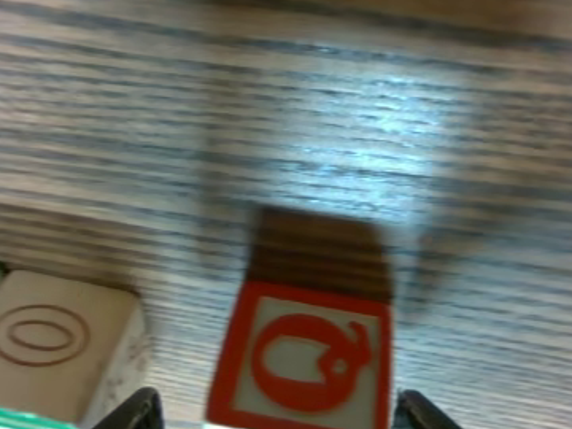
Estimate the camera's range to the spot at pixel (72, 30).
approximately 7.0 centimeters
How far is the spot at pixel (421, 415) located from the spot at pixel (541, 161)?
approximately 4.2 centimeters
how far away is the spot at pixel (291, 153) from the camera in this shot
approximately 7.8 centimeters
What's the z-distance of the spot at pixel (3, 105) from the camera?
approximately 8.1 centimeters
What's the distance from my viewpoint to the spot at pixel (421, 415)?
approximately 8.0 centimeters
